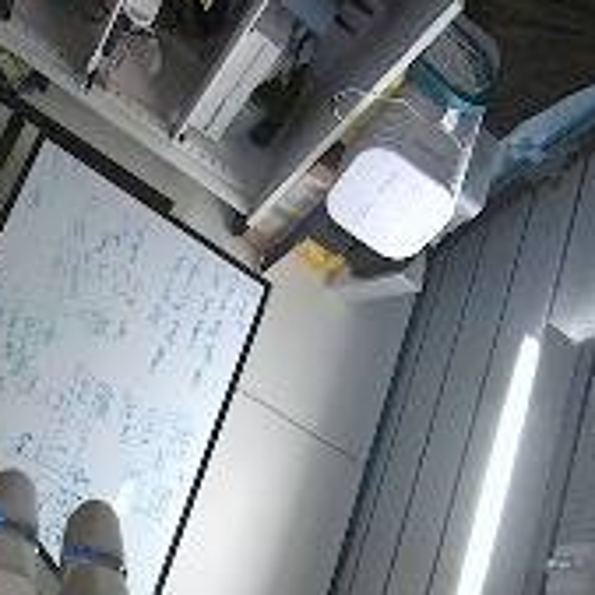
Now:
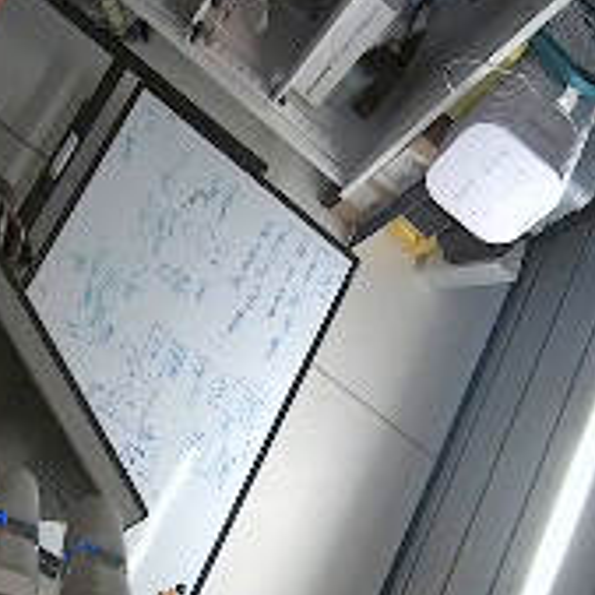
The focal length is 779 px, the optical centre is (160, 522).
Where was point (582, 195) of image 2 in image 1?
[473, 205]
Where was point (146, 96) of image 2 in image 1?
[47, 146]
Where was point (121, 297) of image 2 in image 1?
[42, 345]
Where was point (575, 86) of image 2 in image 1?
[455, 106]
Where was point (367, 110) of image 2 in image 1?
[264, 140]
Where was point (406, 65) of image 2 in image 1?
[296, 95]
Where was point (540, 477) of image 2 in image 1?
[463, 475]
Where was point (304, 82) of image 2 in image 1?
[201, 119]
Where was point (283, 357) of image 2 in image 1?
[208, 386]
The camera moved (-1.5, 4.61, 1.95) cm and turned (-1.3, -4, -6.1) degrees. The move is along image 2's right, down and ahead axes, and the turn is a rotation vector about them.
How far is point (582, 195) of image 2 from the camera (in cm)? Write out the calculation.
Match in image 1: (473, 205)
Lens distortion: small, but non-square pixels can throw off triangulation
Depth ≈ 234.1 cm
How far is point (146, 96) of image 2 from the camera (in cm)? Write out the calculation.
Match in image 1: (47, 146)
Lens distortion: small, but non-square pixels can throw off triangulation
Depth ≈ 217.0 cm
